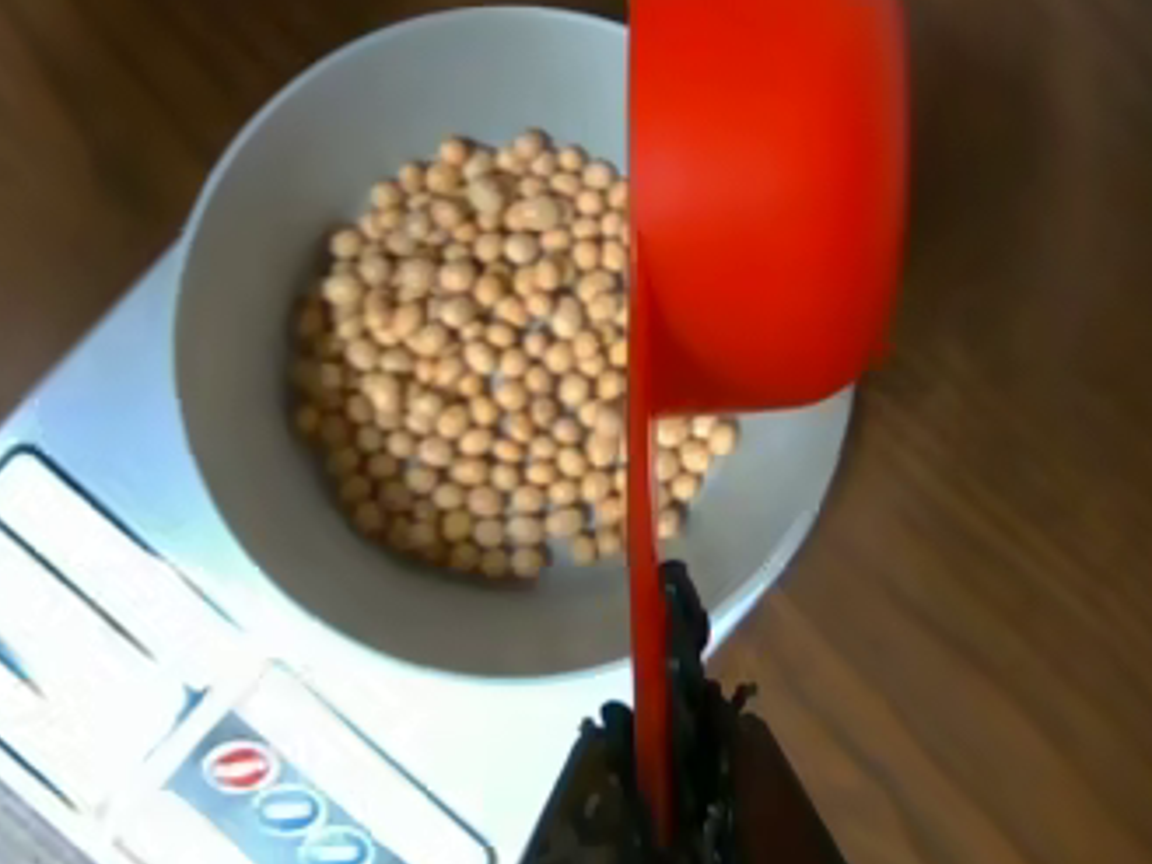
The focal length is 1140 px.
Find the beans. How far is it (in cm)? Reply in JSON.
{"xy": [463, 358], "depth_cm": 23.1}
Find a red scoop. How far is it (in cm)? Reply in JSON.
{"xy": [765, 134], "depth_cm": 11.3}
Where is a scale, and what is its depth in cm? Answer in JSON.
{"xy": [148, 701], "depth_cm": 25.1}
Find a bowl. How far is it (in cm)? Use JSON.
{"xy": [278, 211], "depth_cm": 21.3}
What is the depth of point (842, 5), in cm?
11.9
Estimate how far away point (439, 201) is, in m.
0.233
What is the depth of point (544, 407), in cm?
23.4
